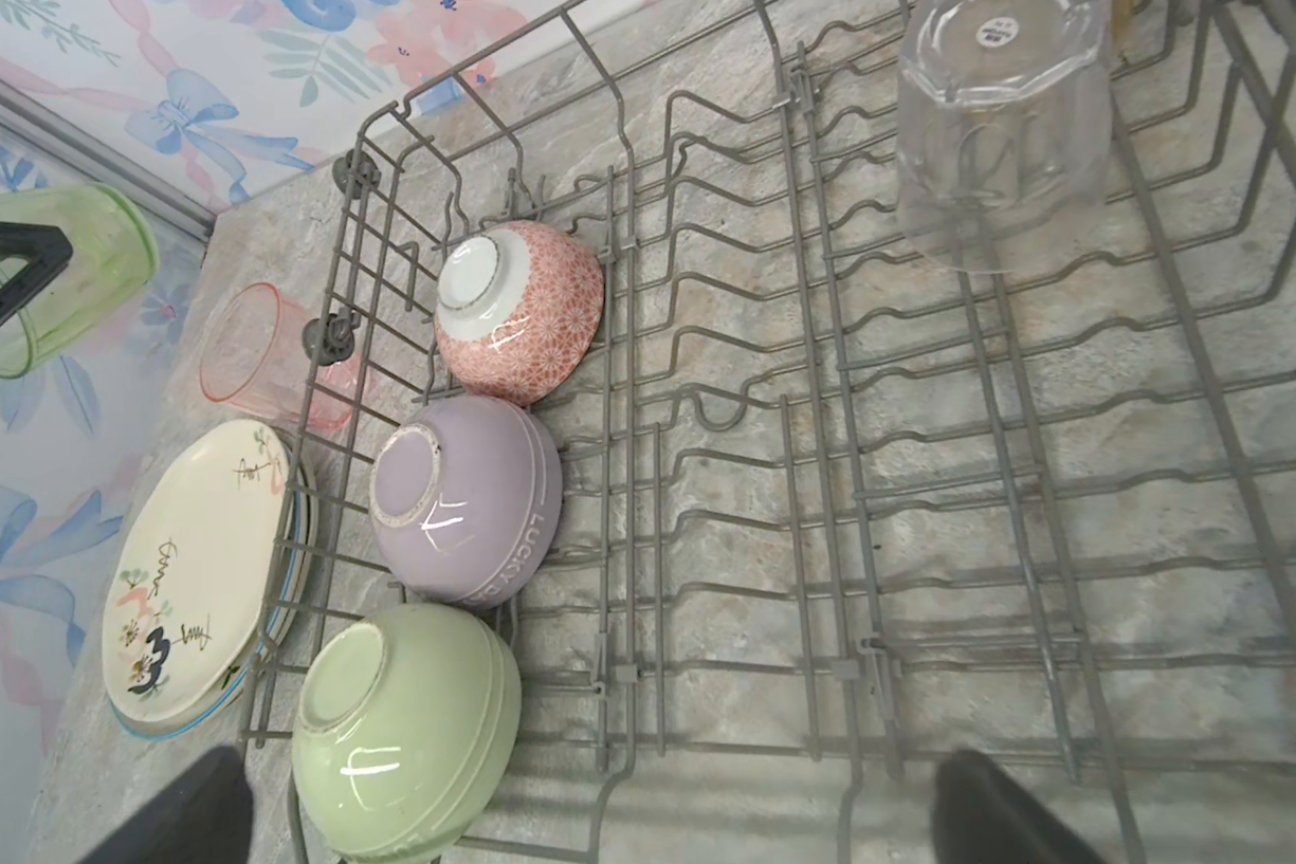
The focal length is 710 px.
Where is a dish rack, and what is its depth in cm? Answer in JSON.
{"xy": [1136, 520], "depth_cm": 26.1}
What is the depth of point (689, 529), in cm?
35.6
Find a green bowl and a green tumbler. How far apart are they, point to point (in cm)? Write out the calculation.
Green bowl: pixel (409, 692), depth ≈ 31.2 cm
Green tumbler: pixel (113, 264), depth ≈ 39.0 cm
Gap in the image plane ≈ 26.1 cm
Depth gap = 39.0 - 31.2 = 7.8 cm
Distance = sqrt(gap in the image plane^2 + depth gap^2) = sqrt(26.1^2 + 7.8^2) = 27.2 cm
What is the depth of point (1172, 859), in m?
0.226
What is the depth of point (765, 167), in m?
0.410
